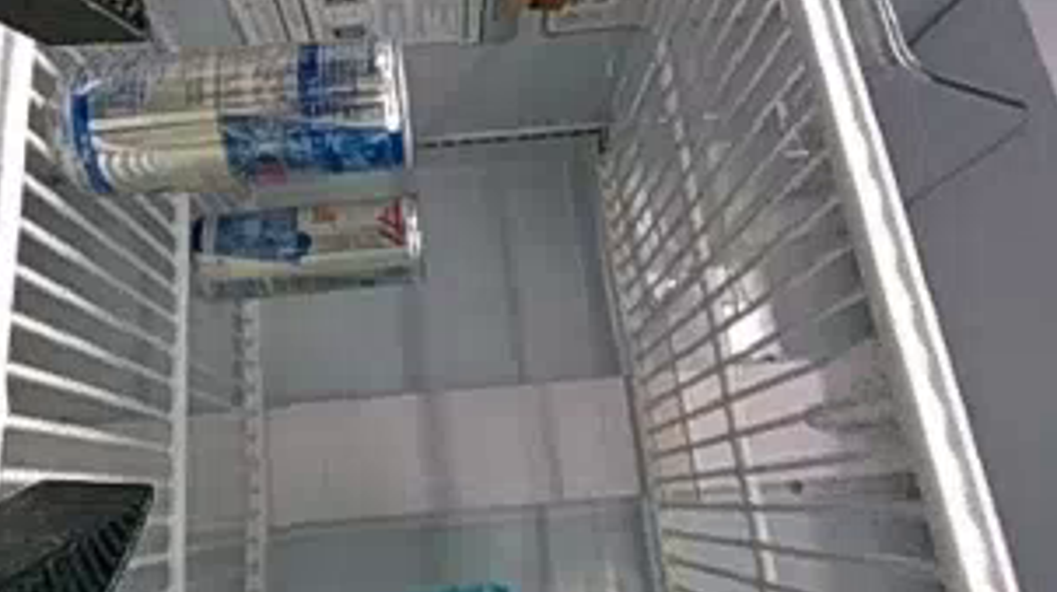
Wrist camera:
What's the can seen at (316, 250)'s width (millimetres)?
Around 48 millimeters across.
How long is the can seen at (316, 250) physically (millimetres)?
Estimated 123 millimeters.
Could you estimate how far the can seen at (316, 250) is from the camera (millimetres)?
The camera is 425 millimeters from the can seen at (316, 250).
